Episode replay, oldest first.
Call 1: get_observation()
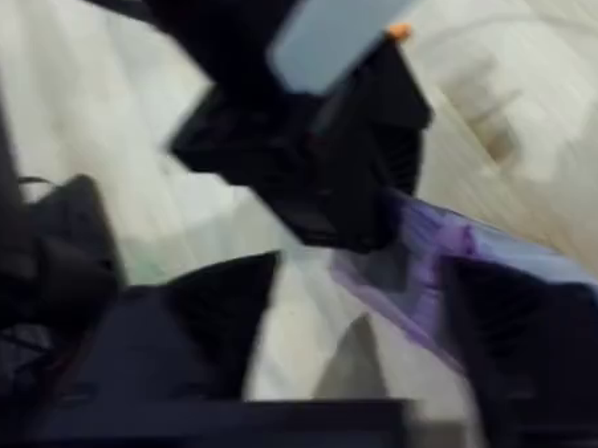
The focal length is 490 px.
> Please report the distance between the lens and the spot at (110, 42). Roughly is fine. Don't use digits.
five hundred four millimetres
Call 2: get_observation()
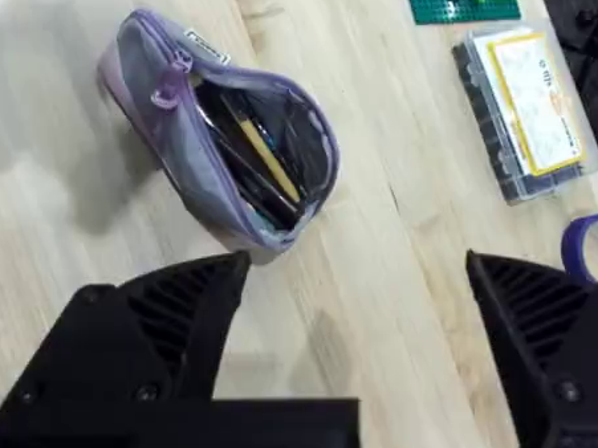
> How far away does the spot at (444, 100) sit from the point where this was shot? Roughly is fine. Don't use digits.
five hundred thirty-one millimetres
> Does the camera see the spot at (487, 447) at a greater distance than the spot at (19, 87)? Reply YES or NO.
YES
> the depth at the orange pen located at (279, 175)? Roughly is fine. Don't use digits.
four hundred twenty-six millimetres
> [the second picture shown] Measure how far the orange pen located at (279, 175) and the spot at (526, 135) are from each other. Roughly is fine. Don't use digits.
two hundred eighty-eight millimetres
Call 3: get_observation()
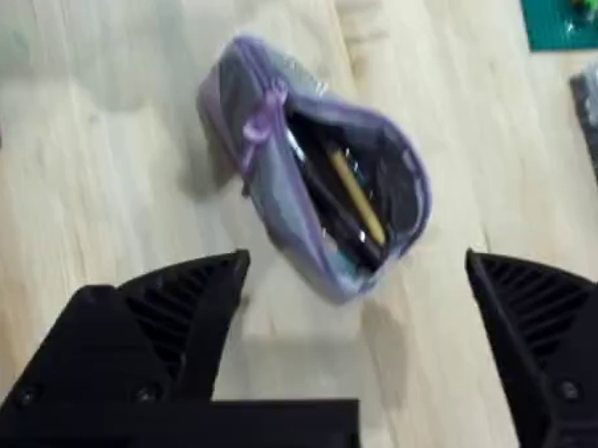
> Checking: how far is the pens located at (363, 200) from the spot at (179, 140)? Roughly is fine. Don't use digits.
one hundred sixty-one millimetres
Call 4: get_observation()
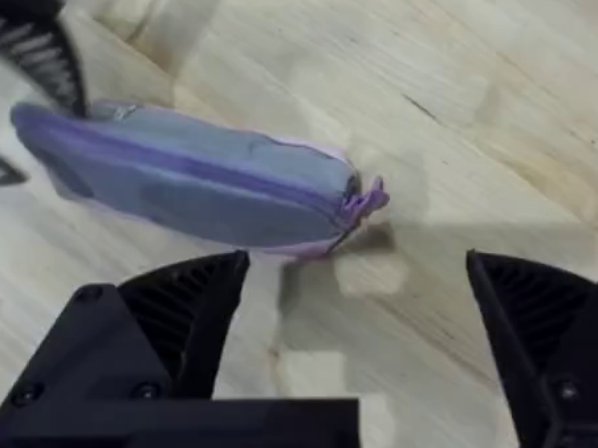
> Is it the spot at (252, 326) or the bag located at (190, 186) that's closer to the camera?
the bag located at (190, 186)
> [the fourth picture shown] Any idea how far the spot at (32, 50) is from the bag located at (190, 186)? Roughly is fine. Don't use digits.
one hundred one millimetres
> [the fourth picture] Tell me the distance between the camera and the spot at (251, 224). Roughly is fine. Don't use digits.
two hundred ninety-seven millimetres
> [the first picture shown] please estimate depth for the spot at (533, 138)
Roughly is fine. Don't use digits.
three hundred eighteen millimetres
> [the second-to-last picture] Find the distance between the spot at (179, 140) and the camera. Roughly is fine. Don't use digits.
four hundred seventeen millimetres
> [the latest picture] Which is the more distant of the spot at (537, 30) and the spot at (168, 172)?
the spot at (537, 30)
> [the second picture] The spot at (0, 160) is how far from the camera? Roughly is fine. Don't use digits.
three hundred ninety-seven millimetres
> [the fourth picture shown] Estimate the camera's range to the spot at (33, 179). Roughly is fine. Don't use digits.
four hundred millimetres
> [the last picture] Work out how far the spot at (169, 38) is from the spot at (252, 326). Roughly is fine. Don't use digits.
two hundred twenty-nine millimetres
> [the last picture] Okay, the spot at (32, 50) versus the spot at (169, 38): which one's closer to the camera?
the spot at (32, 50)
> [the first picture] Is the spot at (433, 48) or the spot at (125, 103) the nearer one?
the spot at (433, 48)
